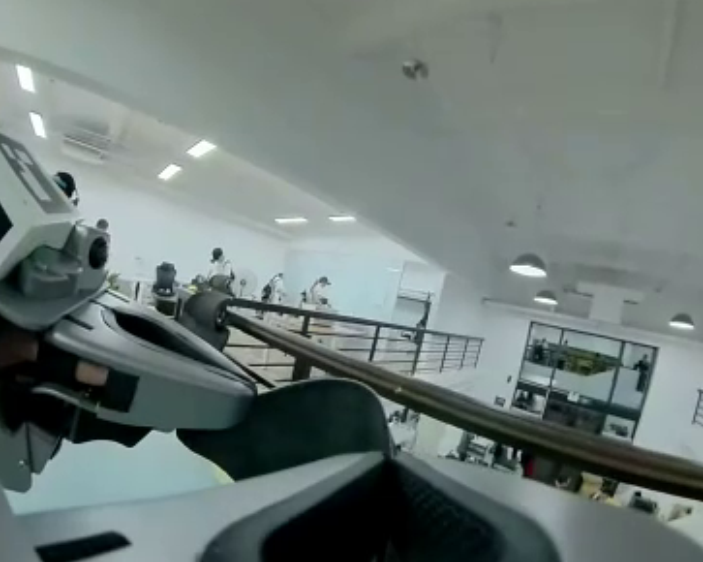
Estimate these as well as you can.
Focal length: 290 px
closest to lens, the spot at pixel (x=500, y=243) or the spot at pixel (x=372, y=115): spot at pixel (x=372, y=115)
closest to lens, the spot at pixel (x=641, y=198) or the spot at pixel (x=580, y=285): spot at pixel (x=641, y=198)
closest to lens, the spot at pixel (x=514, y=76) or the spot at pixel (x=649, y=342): spot at pixel (x=514, y=76)
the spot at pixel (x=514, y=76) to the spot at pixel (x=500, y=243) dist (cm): 324
